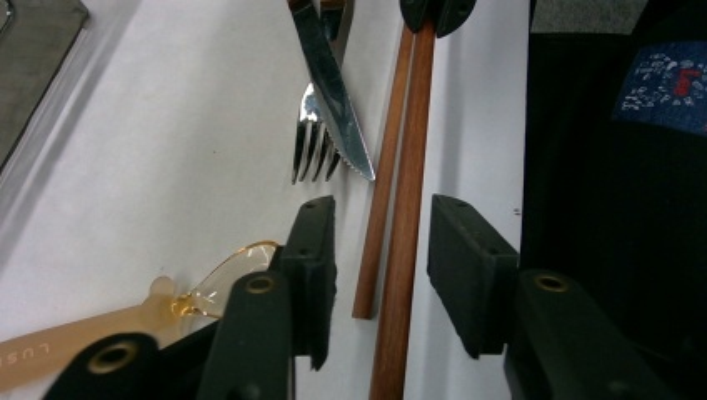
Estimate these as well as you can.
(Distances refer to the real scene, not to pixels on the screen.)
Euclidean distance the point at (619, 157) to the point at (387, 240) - 0.121 m
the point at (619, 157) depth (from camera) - 0.171 m
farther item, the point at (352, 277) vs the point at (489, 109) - the point at (489, 109)
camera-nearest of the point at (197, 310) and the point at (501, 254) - the point at (501, 254)
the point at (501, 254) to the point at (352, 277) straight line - 0.081 m
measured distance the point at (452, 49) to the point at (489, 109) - 0.038 m
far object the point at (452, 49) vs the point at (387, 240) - the point at (452, 49)
